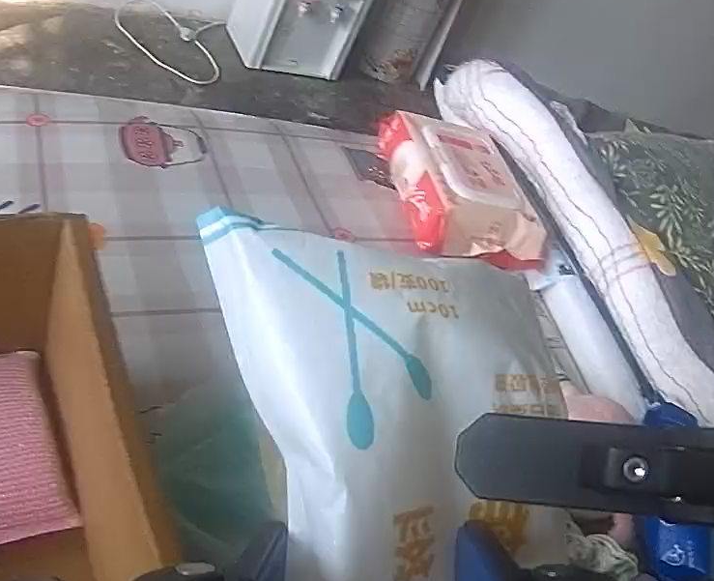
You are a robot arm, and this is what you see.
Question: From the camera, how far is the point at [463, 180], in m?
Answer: That's 0.631 m.

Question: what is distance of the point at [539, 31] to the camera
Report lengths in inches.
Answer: 87.1 in from the camera.

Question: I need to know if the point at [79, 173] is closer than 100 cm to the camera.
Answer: yes

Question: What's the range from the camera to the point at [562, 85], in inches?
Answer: That's 94.6 in.

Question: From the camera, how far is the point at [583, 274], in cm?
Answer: Looks like 63.8 cm.

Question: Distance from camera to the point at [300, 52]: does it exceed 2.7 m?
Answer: no

